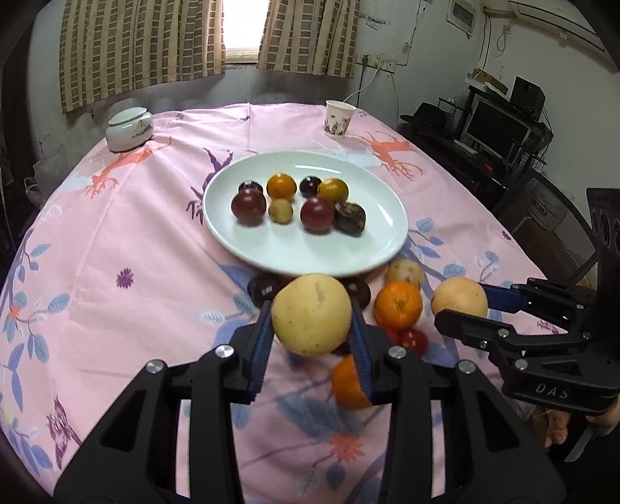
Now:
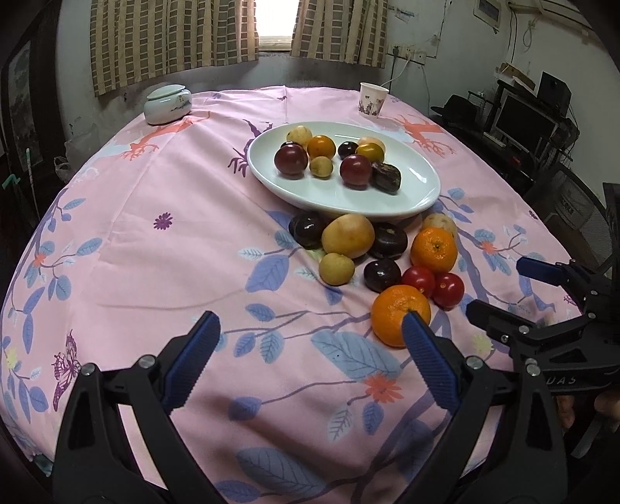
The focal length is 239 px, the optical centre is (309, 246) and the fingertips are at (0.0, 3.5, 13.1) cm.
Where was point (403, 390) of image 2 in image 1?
[365, 447]
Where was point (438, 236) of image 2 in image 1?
[402, 292]
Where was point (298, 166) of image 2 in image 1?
[256, 213]
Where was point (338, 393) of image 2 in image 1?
[304, 455]
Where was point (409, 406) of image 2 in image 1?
[370, 463]
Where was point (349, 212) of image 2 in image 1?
[306, 273]
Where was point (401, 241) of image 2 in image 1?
[363, 297]
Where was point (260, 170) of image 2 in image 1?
[216, 220]
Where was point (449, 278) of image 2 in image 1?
[413, 336]
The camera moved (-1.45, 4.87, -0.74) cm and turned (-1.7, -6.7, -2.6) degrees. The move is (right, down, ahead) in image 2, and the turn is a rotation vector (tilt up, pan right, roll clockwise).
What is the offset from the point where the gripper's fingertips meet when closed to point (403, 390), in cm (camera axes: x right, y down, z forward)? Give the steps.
Match in image 1: (365, 447)
Lens distortion: too large to triangulate
Depth by eye: about 13.1 cm
Right of the camera: about 6.3 cm
Down from the camera: about 9.8 cm
From the fingertips = (right, down, depth) - fingertips = (6.3, 9.8, 13.1) - (0.0, 3.5, 13.1) = (6.3, 6.3, 0.0) cm
Between the fingers? no
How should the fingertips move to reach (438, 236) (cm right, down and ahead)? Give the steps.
Match in image 1: (402, 292)
Lens distortion: too large to triangulate
Depth by eye: about 19.1 cm
Right of the camera: about 11.5 cm
Down from the camera: about -0.9 cm
From the fingertips = (right, down, depth) - fingertips = (11.5, -0.9, 19.1) - (0.0, 3.5, 13.1) = (11.5, -4.4, 6.0) cm
Between the fingers? no
